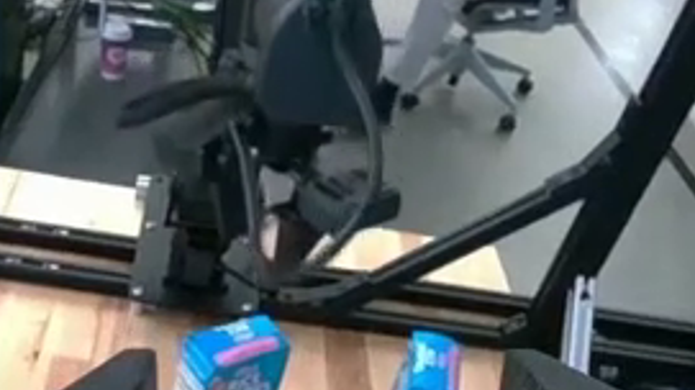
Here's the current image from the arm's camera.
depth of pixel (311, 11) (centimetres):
40
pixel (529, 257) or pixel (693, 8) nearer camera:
pixel (693, 8)
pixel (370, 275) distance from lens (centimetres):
83
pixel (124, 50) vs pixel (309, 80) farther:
pixel (124, 50)
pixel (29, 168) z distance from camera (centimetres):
205
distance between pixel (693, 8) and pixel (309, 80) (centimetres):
43
